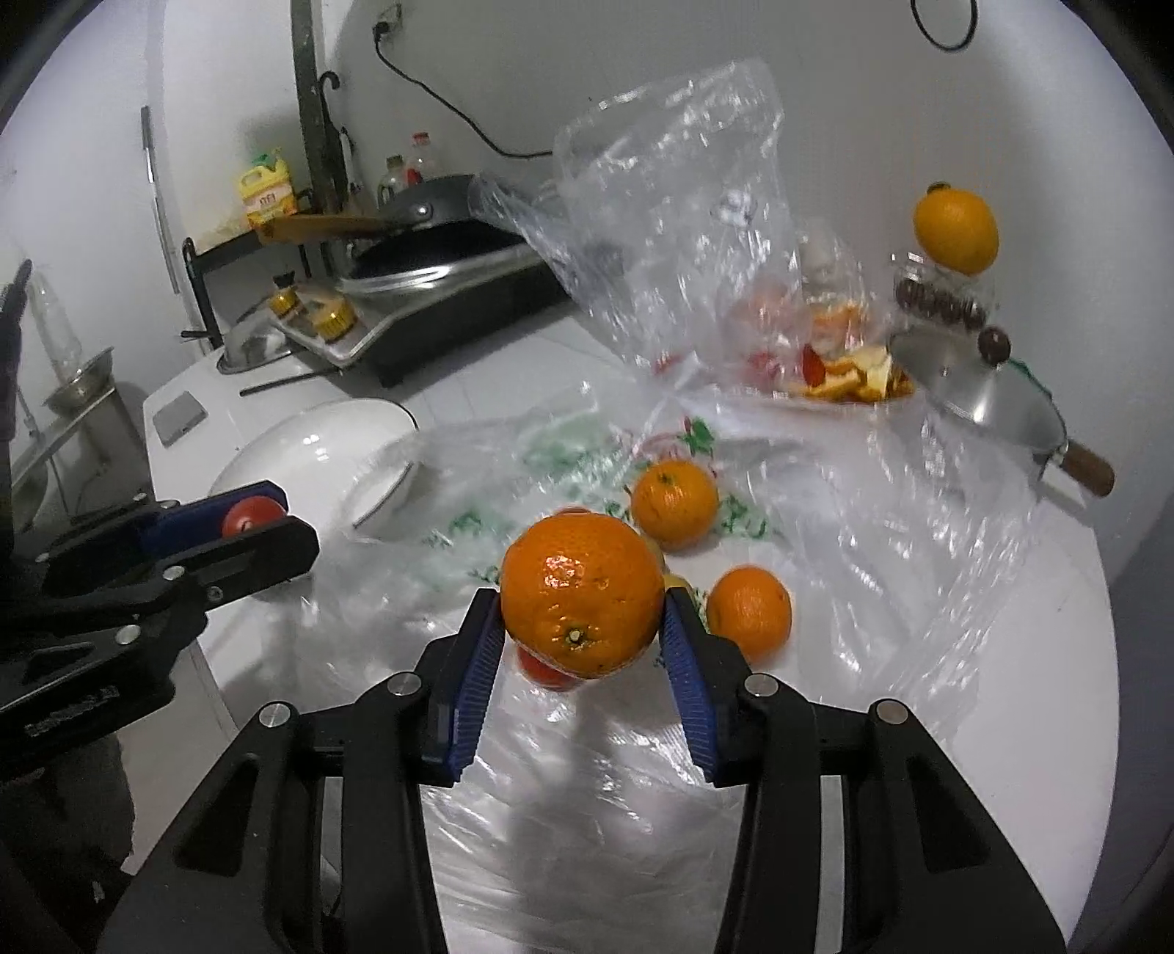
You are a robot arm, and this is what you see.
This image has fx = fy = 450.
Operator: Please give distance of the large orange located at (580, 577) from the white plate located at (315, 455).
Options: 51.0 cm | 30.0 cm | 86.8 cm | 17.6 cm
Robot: 30.0 cm
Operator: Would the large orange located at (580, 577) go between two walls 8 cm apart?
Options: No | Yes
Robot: Yes
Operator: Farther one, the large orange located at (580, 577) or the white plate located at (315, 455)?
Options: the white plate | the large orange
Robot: the white plate
